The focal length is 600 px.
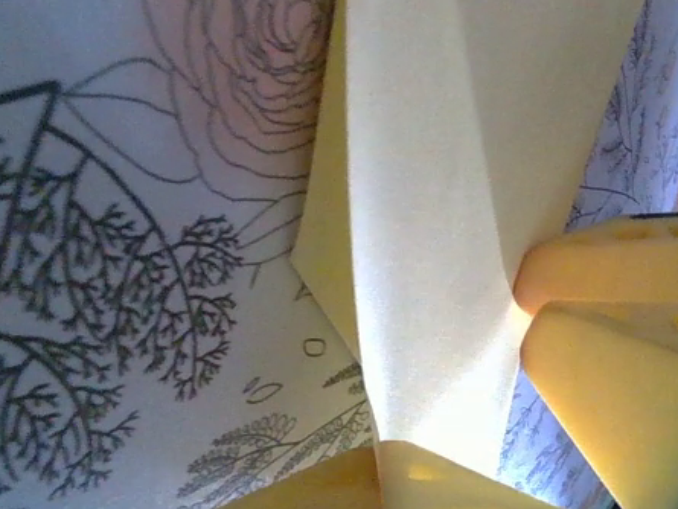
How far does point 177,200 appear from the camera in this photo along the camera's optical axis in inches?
2.51

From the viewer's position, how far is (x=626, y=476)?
0.098 metres

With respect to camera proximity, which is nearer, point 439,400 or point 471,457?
point 439,400

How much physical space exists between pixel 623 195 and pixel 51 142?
0.599ft

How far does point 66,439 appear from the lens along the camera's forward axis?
63 mm

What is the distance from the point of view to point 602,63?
0.449ft

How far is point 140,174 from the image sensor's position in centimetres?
6.0

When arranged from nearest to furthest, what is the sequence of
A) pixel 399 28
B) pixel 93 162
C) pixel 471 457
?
1. pixel 93 162
2. pixel 399 28
3. pixel 471 457

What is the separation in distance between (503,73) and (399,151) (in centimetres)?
3.1

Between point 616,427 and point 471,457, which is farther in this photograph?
point 471,457

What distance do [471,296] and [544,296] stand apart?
0.028m

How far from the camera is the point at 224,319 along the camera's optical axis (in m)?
0.074

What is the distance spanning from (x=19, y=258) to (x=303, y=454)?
60 millimetres

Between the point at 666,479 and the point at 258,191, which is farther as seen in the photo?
the point at 666,479

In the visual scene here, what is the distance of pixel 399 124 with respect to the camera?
0.284 ft

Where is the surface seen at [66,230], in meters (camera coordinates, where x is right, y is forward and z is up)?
(-0.025, 0.056, 0.002)

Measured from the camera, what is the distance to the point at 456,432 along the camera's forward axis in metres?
0.139

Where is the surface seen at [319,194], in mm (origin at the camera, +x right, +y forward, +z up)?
(-3, 79, 8)

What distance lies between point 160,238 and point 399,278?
4.7 centimetres

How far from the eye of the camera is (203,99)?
62mm

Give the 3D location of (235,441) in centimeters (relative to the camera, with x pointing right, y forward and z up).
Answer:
(-1.4, 8.4, -2.6)

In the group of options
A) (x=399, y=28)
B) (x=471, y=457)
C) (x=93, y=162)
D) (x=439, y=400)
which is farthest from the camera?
(x=471, y=457)

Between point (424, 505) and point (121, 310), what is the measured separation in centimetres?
4.2
